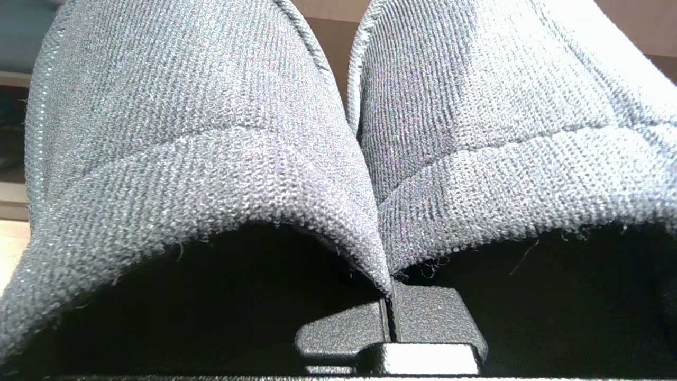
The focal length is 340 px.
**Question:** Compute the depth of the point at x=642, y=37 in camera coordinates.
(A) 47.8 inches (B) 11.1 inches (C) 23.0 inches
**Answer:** C

